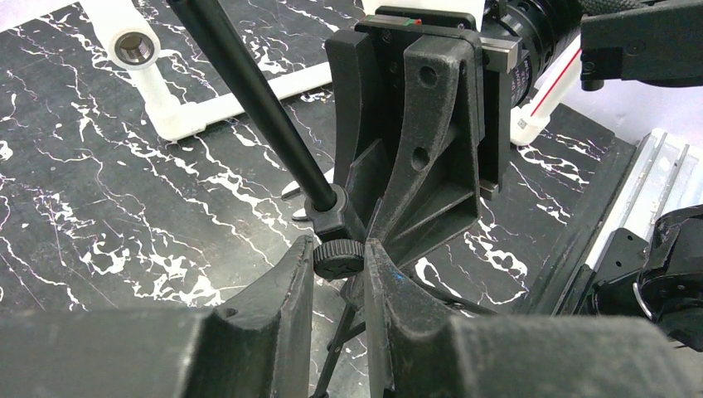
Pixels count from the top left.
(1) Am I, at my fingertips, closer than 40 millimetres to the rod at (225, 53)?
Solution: no
